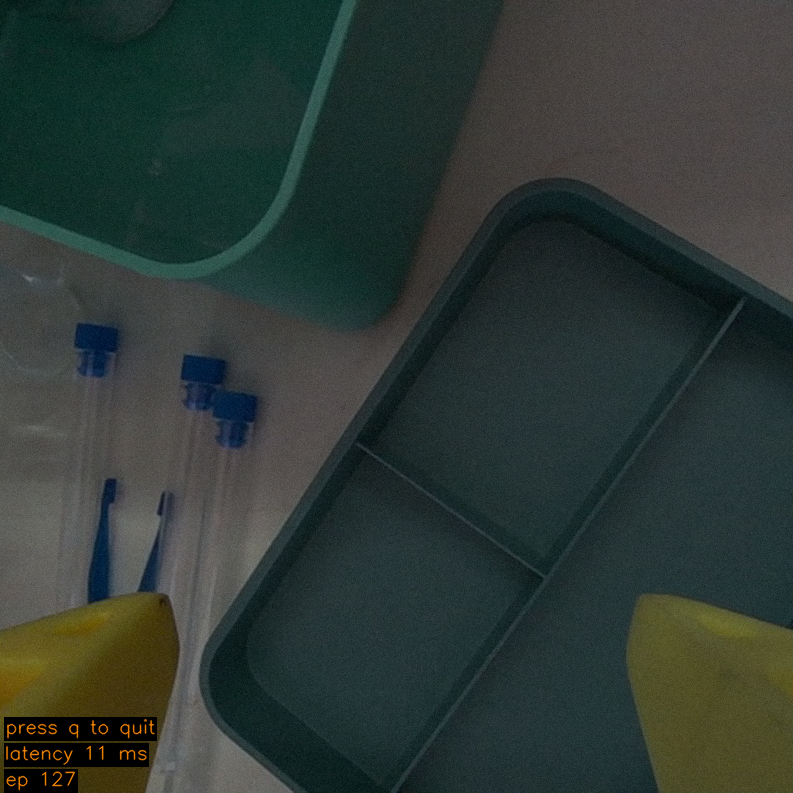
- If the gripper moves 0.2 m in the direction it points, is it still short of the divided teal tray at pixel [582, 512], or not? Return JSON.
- {"value": false}
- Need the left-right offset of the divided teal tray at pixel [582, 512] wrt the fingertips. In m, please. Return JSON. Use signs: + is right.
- {"right_m": 0.059}
